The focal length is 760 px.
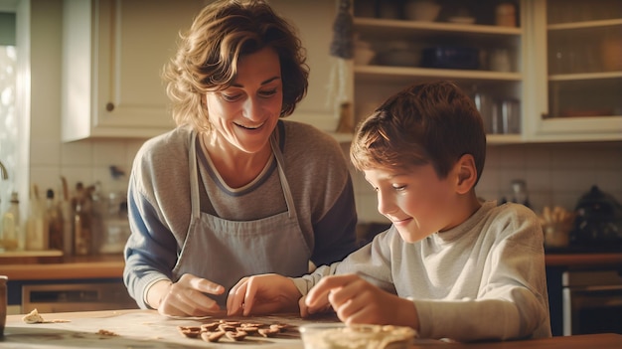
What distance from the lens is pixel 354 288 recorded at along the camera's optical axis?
3.43 feet

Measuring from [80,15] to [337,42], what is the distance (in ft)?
3.55

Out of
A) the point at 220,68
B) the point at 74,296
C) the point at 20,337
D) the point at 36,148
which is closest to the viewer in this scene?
the point at 20,337

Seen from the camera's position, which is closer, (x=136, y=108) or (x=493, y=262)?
(x=493, y=262)

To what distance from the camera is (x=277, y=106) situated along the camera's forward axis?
1691mm

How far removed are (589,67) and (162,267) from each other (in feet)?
8.70

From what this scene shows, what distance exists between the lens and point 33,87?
3.36 meters

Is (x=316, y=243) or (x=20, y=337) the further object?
(x=316, y=243)

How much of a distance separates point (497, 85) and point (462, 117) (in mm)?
2550

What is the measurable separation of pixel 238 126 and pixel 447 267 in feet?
1.80

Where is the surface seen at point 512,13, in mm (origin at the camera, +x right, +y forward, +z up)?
(969, 3686, 775)

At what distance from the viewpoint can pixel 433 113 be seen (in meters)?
1.39

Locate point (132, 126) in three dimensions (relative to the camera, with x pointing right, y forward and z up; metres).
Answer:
(-0.72, 3.10, 0.19)

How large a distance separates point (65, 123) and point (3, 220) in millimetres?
484

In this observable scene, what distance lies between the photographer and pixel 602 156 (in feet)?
13.3

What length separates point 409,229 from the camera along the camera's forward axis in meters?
1.39

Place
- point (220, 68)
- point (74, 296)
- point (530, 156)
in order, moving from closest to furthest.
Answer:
point (220, 68), point (74, 296), point (530, 156)

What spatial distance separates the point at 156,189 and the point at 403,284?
60 cm

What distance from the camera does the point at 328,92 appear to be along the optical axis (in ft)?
10.9

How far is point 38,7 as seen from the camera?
11.0 feet

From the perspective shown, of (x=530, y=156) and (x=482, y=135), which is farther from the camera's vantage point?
(x=530, y=156)

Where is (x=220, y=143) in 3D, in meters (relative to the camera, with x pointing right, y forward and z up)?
(-0.21, 1.80, 0.07)

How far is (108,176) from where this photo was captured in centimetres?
342
